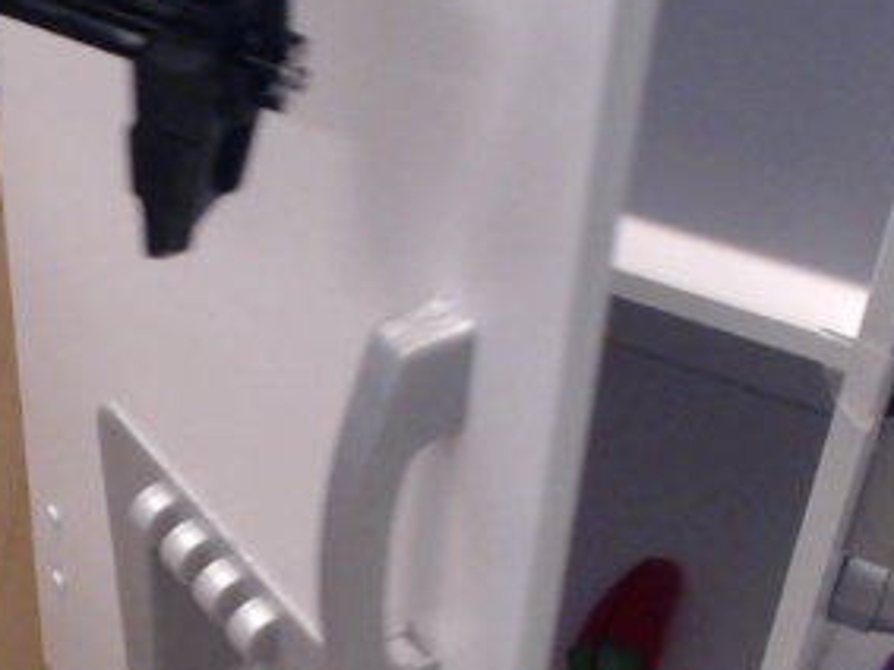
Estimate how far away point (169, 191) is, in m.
0.351
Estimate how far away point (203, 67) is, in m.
0.325
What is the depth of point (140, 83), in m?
0.333
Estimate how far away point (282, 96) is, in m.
0.334
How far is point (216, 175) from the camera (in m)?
0.372
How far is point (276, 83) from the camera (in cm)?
33.0
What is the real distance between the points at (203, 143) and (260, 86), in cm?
1.4
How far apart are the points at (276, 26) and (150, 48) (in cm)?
2.2
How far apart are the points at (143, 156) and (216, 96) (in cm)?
2.0
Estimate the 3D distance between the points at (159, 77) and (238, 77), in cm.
1.4
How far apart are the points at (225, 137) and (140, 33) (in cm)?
3.5
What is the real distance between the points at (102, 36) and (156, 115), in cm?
2.0
